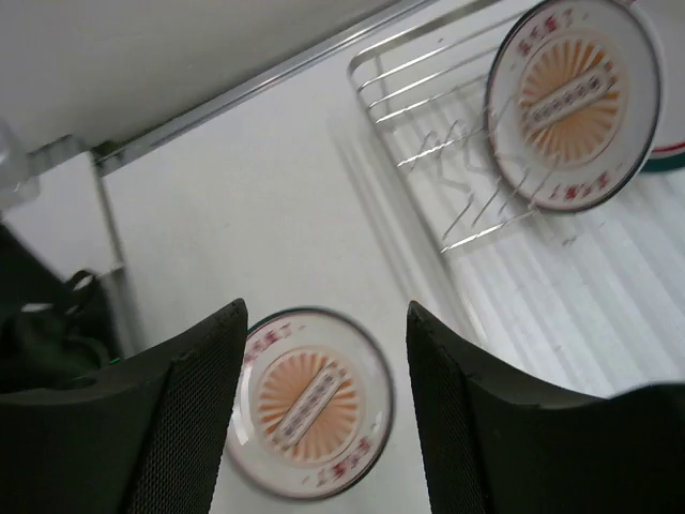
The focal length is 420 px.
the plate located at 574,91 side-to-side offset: 0.200 metres right.
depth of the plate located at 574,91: 0.350 metres.
